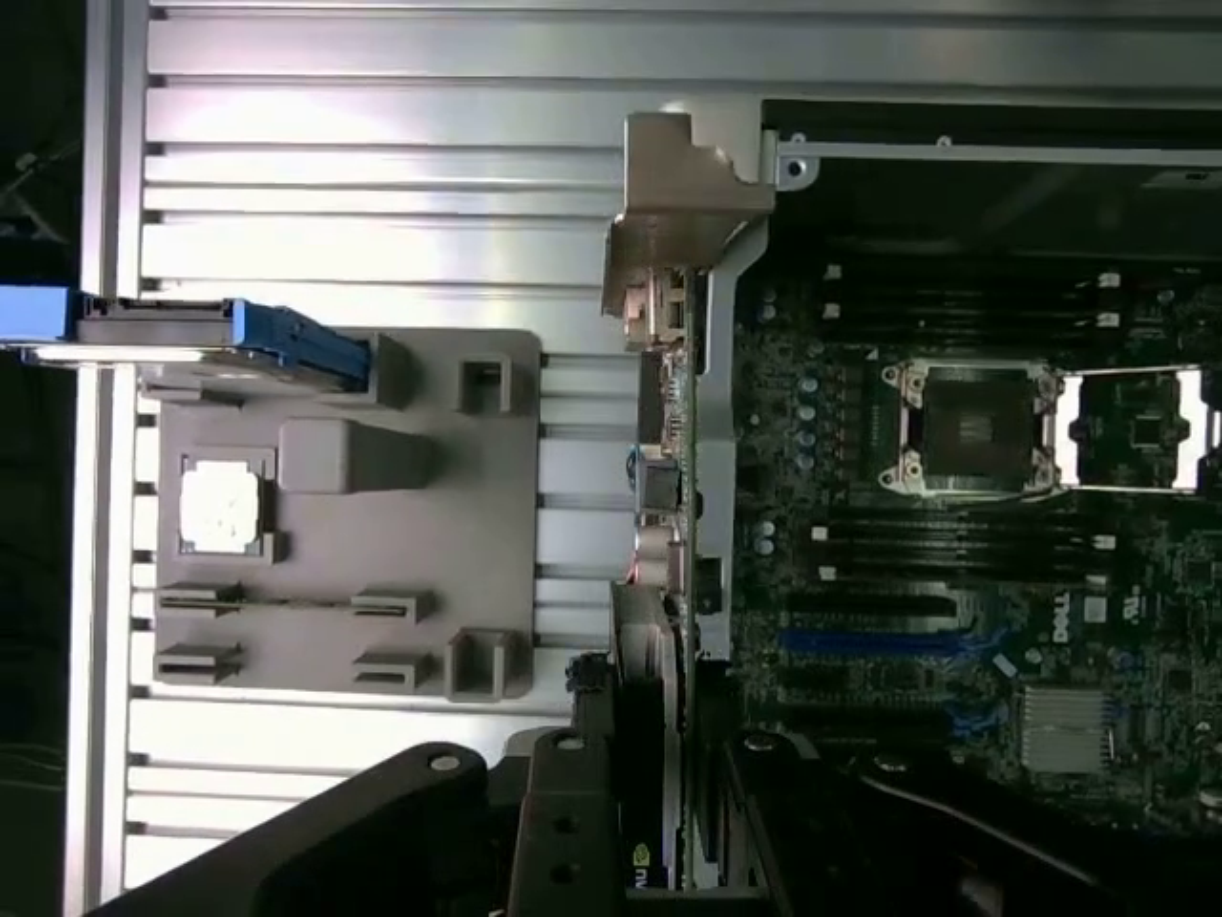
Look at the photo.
Question: If you stood behind the camera looking the way it points, which hand would be on the side of the motherboard at (978, 505): left or right?
Answer: Right

Question: To move the CPU socket to the centre of the picture, should it be slid left or right?
Answer: Left

